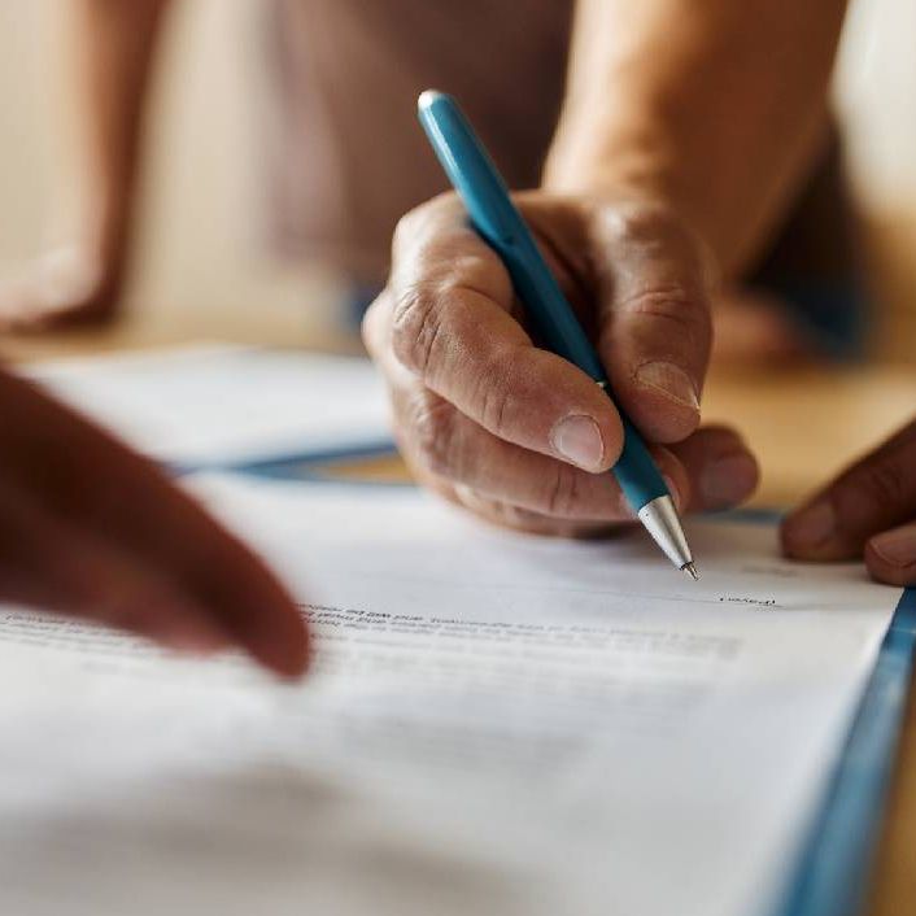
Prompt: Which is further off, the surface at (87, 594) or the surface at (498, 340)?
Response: The surface at (498, 340)

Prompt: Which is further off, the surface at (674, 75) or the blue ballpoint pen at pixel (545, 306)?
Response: The surface at (674, 75)

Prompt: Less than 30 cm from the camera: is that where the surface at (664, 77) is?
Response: No

